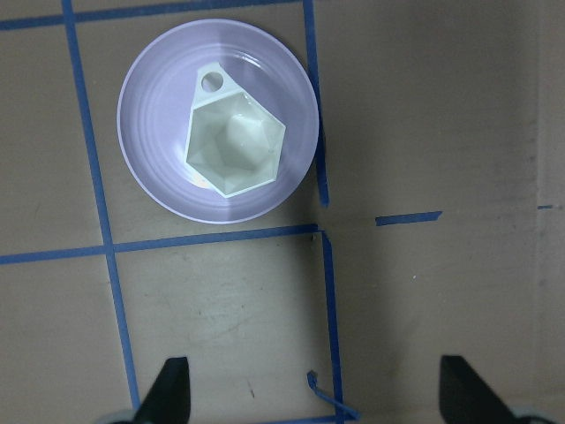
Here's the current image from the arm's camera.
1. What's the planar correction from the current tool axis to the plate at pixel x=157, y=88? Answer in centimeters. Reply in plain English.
To line the gripper up with the plate at pixel x=157, y=88 in its own frame, it should move 14.2 cm to the left and 15.7 cm up.
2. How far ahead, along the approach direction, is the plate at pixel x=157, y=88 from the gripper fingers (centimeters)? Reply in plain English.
The remaining forward travel before the fingers are even with the plate at pixel x=157, y=88 is 27.3 cm.
